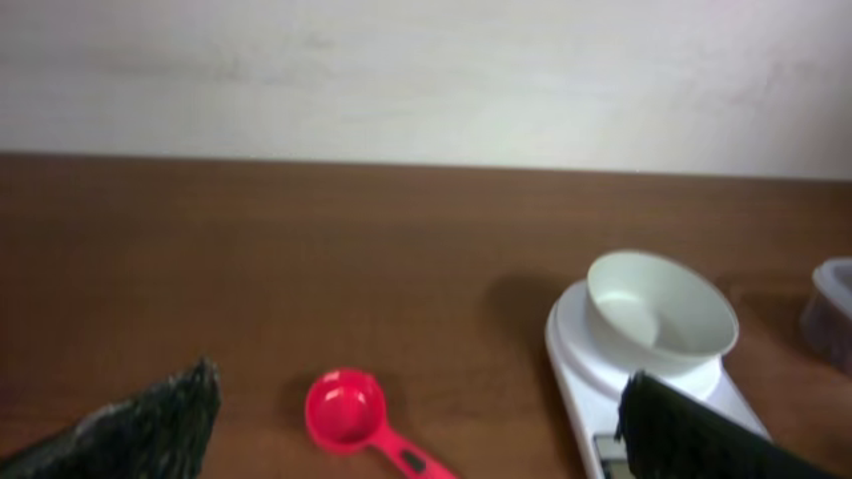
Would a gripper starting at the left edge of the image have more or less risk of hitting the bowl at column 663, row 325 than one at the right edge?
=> Less.
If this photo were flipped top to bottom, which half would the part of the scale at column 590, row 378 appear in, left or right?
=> Right.
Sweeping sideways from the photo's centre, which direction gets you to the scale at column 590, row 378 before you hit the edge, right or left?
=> Right.
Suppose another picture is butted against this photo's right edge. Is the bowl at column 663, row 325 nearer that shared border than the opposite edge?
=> Yes.
